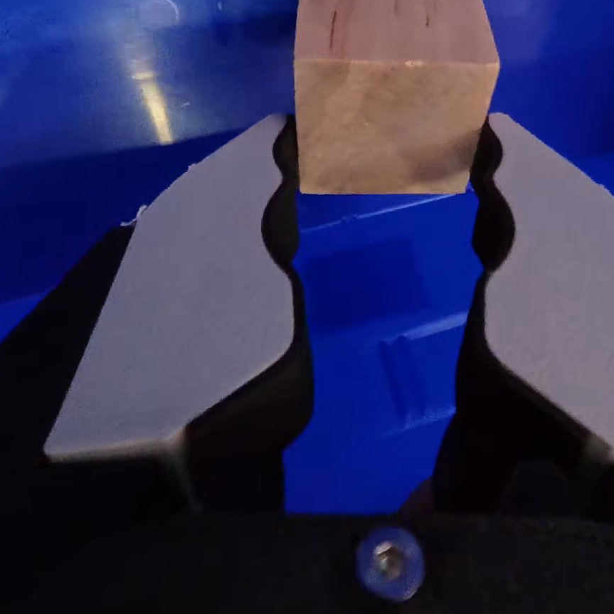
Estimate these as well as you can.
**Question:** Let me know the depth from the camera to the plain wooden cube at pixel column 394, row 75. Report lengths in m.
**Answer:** 0.099 m.

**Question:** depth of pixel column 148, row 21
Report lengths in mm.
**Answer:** 136 mm.

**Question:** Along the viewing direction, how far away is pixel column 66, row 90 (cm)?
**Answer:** 14.8 cm.

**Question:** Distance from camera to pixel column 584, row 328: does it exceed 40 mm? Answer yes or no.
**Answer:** Yes.

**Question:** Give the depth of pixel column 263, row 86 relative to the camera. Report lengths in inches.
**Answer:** 6.2 in.

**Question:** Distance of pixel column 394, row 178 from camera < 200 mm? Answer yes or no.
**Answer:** Yes.

